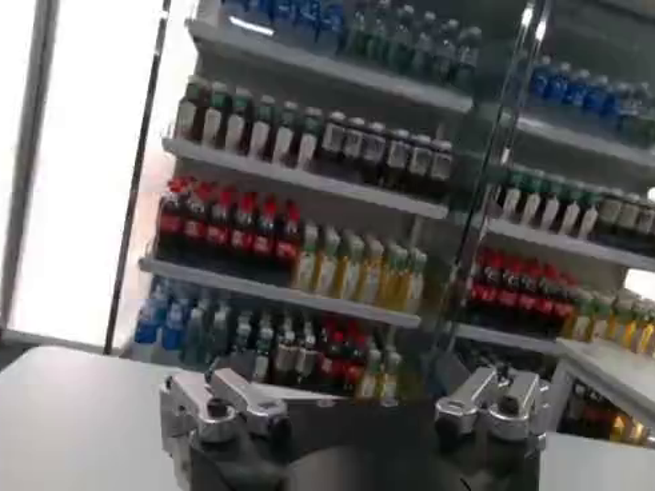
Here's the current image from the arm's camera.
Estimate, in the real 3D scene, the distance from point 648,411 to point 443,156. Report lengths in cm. approximately 86 cm
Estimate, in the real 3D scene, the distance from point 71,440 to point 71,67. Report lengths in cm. approximately 181 cm
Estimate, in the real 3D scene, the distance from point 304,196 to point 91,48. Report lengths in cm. approximately 107 cm
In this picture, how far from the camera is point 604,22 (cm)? approximately 142 cm
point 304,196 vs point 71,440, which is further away point 304,196
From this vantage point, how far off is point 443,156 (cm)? approximately 141 cm
